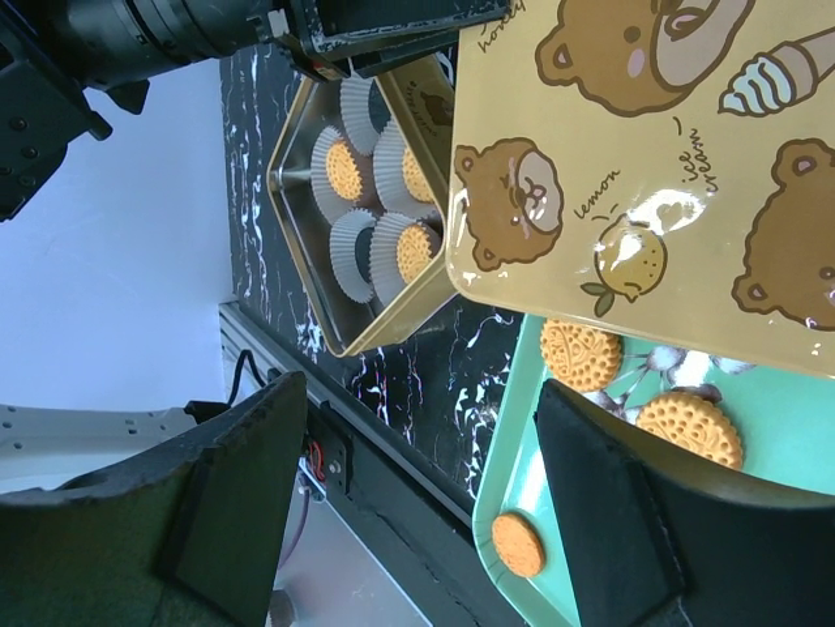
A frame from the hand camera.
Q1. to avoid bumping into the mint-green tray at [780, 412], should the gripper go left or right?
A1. left

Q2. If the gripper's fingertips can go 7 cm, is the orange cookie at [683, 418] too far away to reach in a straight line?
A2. yep

